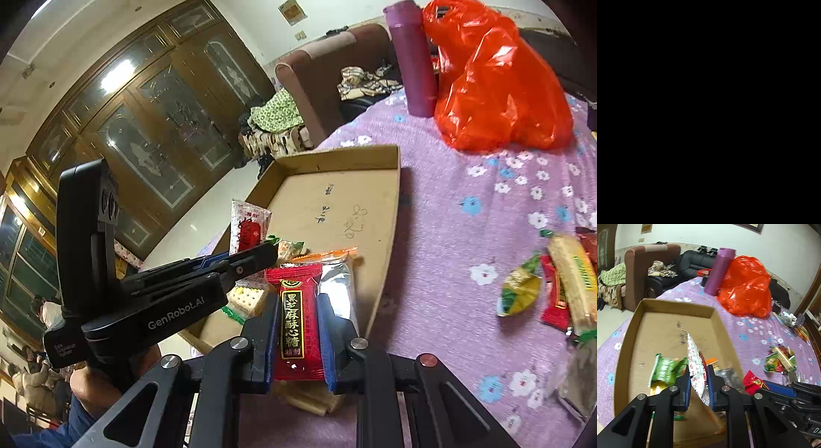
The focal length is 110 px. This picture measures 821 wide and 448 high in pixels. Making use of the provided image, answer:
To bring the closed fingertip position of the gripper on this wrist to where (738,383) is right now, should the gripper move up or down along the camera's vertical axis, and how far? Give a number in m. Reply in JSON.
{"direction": "down", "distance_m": 0.032}

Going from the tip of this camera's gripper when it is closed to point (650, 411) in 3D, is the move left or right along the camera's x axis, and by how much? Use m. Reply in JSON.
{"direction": "left", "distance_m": 0.032}

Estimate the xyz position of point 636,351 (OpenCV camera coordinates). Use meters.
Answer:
(-0.138, 0.029, 0.166)

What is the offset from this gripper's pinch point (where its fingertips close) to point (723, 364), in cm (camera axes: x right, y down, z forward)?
(4.3, 2.1, 9.2)

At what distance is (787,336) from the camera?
414 mm

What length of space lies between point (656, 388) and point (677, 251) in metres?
1.88

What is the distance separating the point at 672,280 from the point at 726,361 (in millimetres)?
1274

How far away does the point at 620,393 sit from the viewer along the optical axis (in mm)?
93

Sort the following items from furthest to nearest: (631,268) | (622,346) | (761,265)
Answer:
(631,268) → (761,265) → (622,346)

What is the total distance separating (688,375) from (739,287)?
0.36 m

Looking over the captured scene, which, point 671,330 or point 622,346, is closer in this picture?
point 622,346

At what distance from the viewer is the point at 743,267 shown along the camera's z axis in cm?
33.2

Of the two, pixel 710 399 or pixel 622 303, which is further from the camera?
pixel 622 303

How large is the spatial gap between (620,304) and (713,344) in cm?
160.6

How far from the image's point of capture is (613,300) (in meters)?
1.05

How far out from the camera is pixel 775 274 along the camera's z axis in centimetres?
125.7

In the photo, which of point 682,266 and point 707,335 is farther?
point 682,266

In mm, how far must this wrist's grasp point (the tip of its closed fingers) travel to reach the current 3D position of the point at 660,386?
72

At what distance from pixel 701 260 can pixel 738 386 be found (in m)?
1.61

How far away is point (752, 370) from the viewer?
235 mm

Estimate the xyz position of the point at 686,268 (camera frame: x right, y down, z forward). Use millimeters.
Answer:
(-311, -994, 1315)

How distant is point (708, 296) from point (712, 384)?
0.37m

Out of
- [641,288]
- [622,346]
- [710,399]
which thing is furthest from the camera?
[641,288]

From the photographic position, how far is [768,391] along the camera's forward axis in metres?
0.09

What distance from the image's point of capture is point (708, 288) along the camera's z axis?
0.40m

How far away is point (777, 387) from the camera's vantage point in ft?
0.33

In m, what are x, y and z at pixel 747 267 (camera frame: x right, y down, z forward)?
(0.154, -0.262, 0.326)
